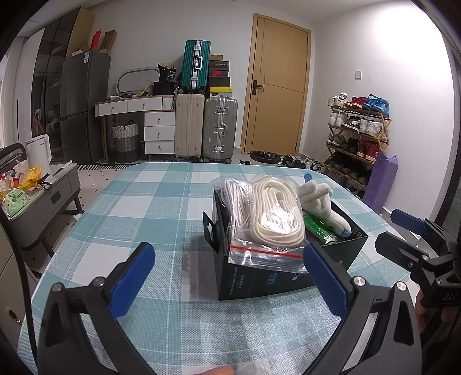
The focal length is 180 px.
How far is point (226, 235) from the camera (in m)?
0.152
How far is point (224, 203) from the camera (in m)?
0.196
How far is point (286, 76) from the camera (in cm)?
203.3
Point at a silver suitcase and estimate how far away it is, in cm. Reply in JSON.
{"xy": [219, 119], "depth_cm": 174.4}
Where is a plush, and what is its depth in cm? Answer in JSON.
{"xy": [314, 197], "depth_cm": 18.5}
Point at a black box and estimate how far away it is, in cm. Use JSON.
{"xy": [237, 281], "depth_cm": 14.4}
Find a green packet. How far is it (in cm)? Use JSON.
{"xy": [314, 223], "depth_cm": 18.5}
